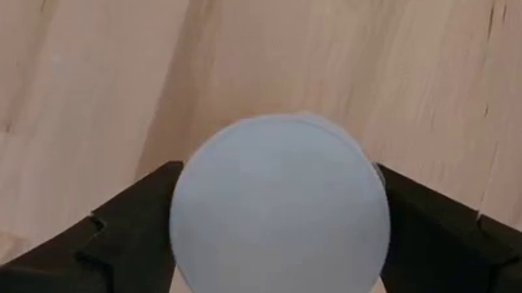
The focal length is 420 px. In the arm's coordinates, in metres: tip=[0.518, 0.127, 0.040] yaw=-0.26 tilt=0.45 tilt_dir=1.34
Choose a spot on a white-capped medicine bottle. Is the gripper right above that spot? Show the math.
White-capped medicine bottle: at (280, 222)
Where the gripper would land: (280, 177)
Error right in the image ≈ -0.002 m
Error up in the image ≈ -0.007 m
Image right, in the arm's axes = (cos(yaw), sin(yaw)) = (cos(-0.26), sin(-0.26)) = (0.966, -0.257)
Image up, in the arm's axes = (-sin(yaw), cos(yaw)) = (0.257, 0.966)
Move = error right * image right + error up * image up = -0.002 * (0.966, -0.257) + (-0.007) * (0.257, 0.966) = (-0.004, -0.006) m
Goal = tip + move = (0.518, 0.127) + (-0.004, -0.006) = (0.514, 0.121) m
Length of the move = sqrt((-0.004)^2 + (-0.006)^2) = 0.007 m
Lined up (within 0.02 m)? 0.007 < 0.02, so yes
